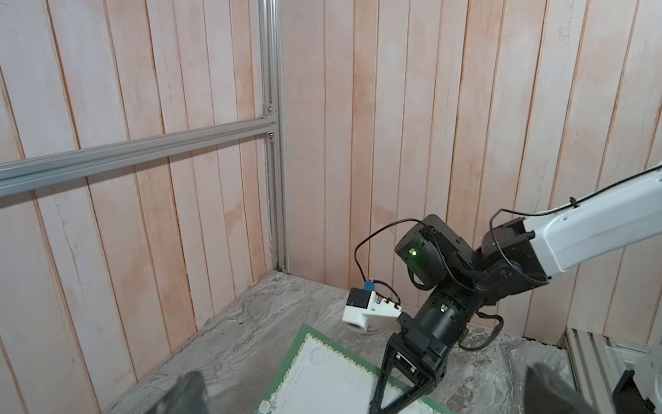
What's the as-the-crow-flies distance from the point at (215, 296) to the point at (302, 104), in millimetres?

About 442mm

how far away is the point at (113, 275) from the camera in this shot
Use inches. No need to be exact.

About 23in

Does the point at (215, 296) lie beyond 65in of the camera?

No

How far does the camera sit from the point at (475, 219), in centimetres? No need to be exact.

About 72cm

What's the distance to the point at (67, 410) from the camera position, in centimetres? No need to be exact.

About 55cm

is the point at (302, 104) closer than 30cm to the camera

No

